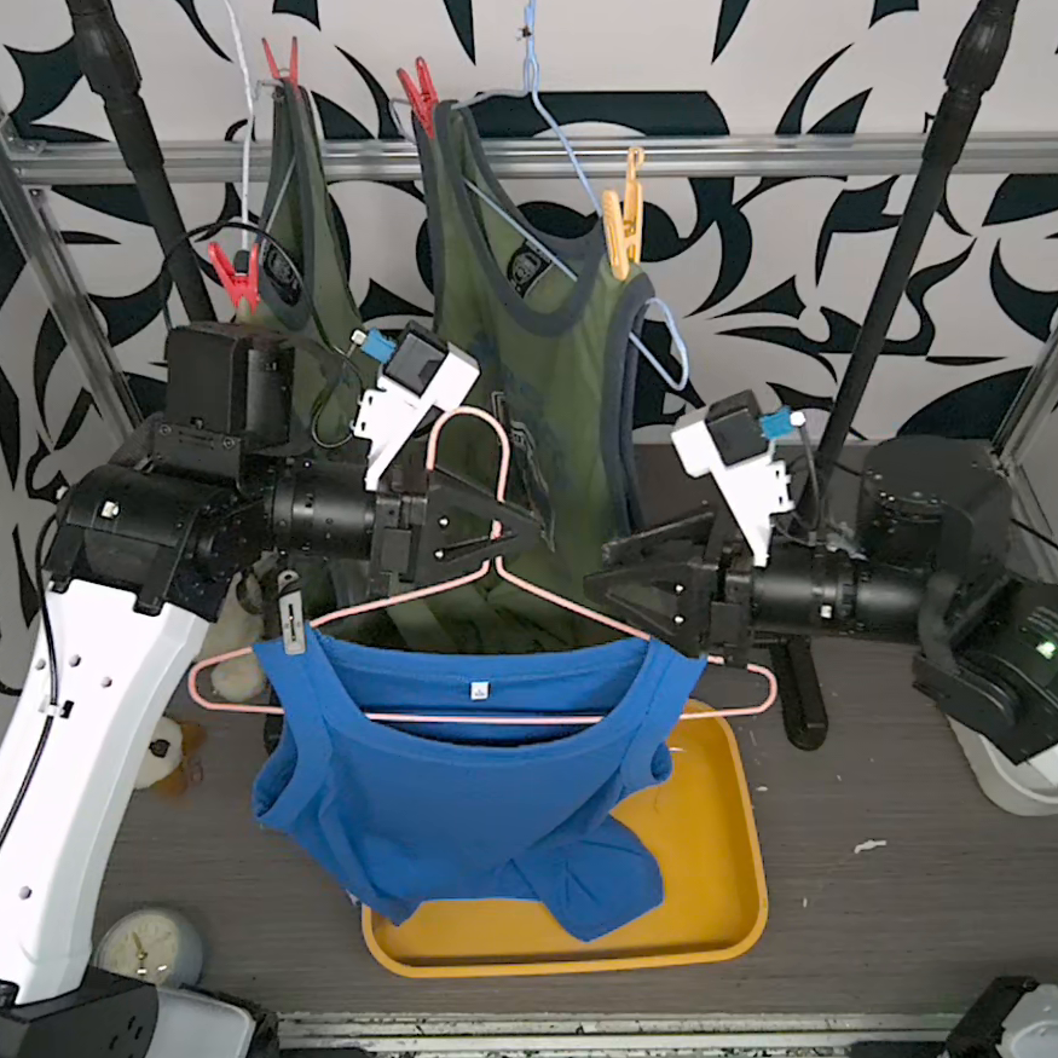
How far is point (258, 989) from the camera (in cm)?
82.3
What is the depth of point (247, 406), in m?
0.49
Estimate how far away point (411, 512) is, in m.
0.50
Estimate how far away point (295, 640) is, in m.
0.59
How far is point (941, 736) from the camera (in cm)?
96.5
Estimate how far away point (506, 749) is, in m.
0.66
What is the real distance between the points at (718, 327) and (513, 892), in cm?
69.3
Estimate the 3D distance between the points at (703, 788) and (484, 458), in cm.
40.6
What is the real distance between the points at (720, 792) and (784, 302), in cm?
58.4
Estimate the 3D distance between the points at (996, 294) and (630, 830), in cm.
77.3
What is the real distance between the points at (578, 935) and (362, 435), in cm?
53.7
